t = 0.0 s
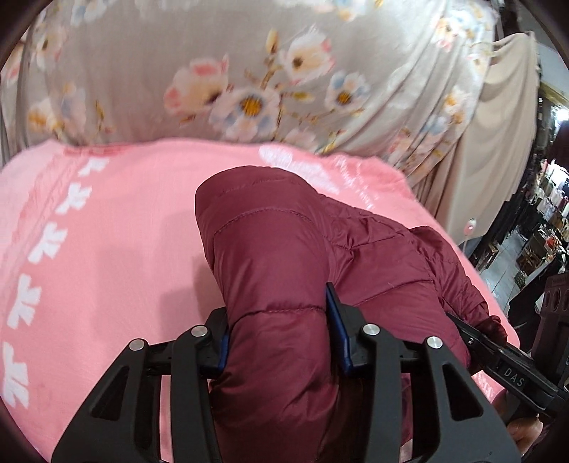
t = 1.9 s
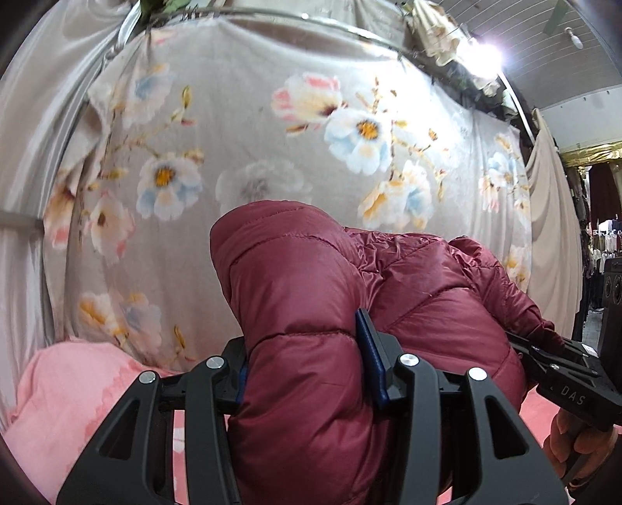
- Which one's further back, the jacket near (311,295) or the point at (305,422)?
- The jacket near (311,295) is further away.
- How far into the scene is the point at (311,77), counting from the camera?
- It's about 0.514 meters away.
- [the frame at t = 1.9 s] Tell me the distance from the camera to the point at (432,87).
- It's roughly 0.695 meters from the lens.
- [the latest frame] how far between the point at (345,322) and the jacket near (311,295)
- Approximately 0.017 meters.
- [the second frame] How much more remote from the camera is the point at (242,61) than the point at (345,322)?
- That's about 0.373 meters.
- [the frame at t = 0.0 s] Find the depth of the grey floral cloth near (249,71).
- 0.475 meters.
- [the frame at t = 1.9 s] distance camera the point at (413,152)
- Looks like 0.653 meters.
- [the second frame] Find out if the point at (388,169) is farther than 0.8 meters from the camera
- no
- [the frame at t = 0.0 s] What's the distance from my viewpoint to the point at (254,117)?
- Maybe 0.610 meters.
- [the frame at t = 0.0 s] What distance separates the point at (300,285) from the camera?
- Approximately 0.095 meters.
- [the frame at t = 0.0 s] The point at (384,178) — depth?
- It's roughly 0.766 meters from the lens.
